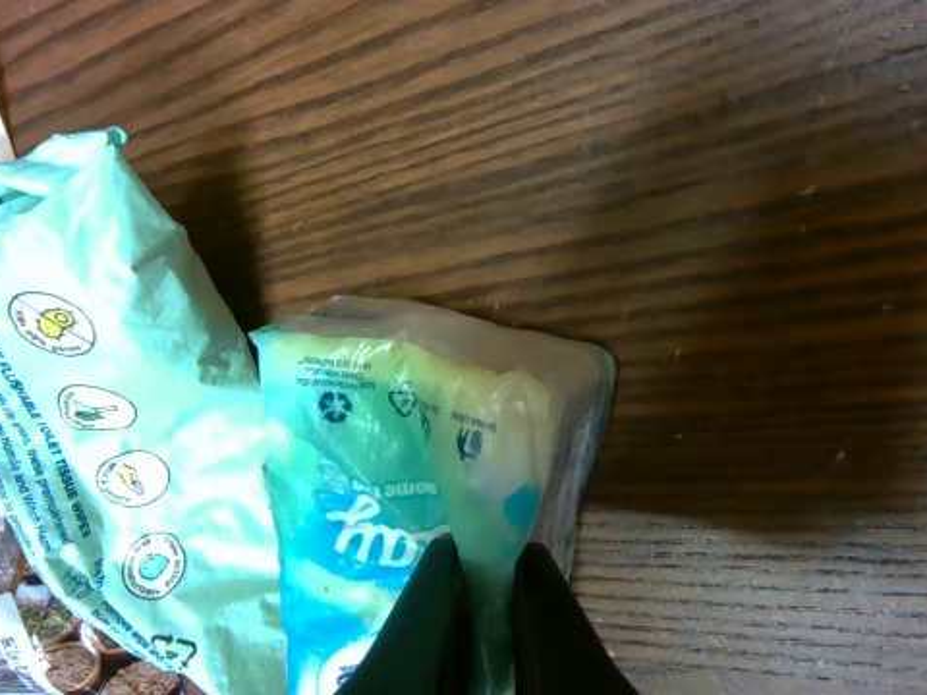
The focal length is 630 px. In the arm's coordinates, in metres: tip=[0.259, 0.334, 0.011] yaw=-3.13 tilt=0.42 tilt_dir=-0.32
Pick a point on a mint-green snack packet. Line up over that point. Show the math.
Mint-green snack packet: at (89, 354)
Going straight down, the gripper lands at: (504, 574)
Offset right in the picture ≈ -0.071 m
Offset up in the picture ≈ 0.029 m
Picture right, in the arm's axes = (cos(yaw), sin(yaw)) = (cos(-3.13), sin(-3.13)) = (-1.000, -0.012)
Picture up, in the arm's axes = (-sin(yaw), cos(yaw)) = (0.012, -1.000)
Move = offset right · picture right + offset up · picture up = -0.071 · (-1.000, -0.012) + 0.029 · (0.012, -1.000) = (0.071, -0.028) m
Target = tip + move = (0.259, 0.334) + (0.071, -0.028) = (0.330, 0.306) m
Distance to move = √(0.071² + (-0.028)²) = 0.076 m
Lined up before the move (within 0.02 m)? 0.076 ≥ 0.02, so no
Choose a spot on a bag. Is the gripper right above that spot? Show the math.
Bag: at (437, 408)
Going straight down, the gripper lands at: (504, 574)
Offset right in the picture ≈ -0.007 m
Offset up in the picture ≈ 0.028 m
Picture right, in the arm's axes = (cos(yaw), sin(yaw)) = (cos(-3.13), sin(-3.13)) = (-1.000, -0.012)
Picture up, in the arm's axes = (-sin(yaw), cos(yaw)) = (0.012, -1.000)
Move = offset right · picture right + offset up · picture up = -0.007 · (-1.000, -0.012) + 0.028 · (0.012, -1.000) = (0.007, -0.028) m
Target = tip + move = (0.259, 0.334) + (0.007, -0.028) = (0.266, 0.306) m
Distance to move = √(0.007² + (-0.028)²) = 0.029 m
Lined up (within 0.02 m)? 0.029 ≥ 0.02, so no
